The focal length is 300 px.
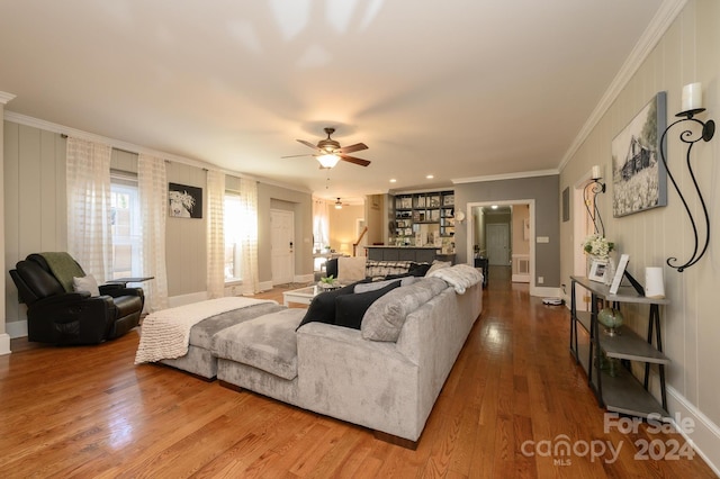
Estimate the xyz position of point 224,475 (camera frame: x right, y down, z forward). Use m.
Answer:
(-0.66, 1.15, 1.48)

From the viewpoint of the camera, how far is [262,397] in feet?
7.27

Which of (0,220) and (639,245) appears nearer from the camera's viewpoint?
(639,245)

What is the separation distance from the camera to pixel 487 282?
7.60m

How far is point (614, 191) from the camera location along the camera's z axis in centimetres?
271

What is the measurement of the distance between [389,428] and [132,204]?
16.4ft

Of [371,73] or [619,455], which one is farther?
[371,73]

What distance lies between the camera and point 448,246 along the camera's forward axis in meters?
7.80

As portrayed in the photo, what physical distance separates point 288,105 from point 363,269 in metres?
3.39

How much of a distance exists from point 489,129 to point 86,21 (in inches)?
153

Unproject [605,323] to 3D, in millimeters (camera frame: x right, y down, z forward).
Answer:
(1808, 617, 2238)

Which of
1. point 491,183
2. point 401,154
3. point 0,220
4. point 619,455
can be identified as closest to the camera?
point 619,455

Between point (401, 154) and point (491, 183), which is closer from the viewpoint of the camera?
point (401, 154)

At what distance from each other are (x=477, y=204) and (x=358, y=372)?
584 centimetres

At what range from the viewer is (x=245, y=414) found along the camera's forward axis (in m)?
2.00

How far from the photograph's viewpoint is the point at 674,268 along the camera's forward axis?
1796mm

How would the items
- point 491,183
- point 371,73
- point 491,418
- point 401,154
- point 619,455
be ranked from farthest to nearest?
point 491,183 → point 401,154 → point 371,73 → point 491,418 → point 619,455

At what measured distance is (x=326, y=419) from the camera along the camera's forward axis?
195cm

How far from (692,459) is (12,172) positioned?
6.24 metres

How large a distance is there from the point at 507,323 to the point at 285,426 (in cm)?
338

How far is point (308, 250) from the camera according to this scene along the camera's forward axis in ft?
27.9

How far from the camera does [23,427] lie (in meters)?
1.84

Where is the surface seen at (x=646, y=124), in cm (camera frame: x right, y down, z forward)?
(197, -79, 210)
